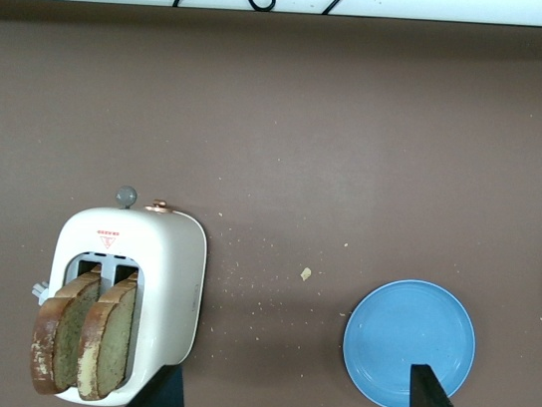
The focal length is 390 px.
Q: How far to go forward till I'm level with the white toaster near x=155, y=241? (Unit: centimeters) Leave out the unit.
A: 26.6
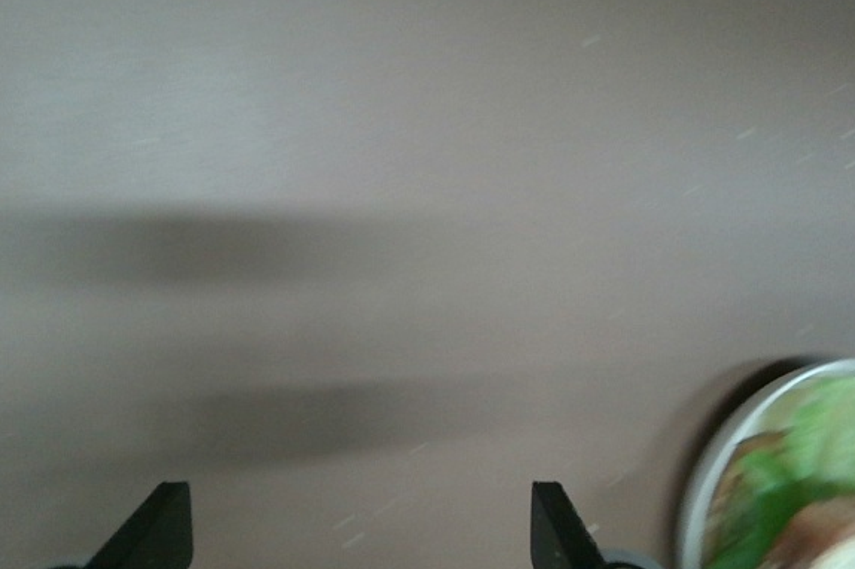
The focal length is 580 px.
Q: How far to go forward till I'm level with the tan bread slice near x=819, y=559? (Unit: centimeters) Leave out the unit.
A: 12.4
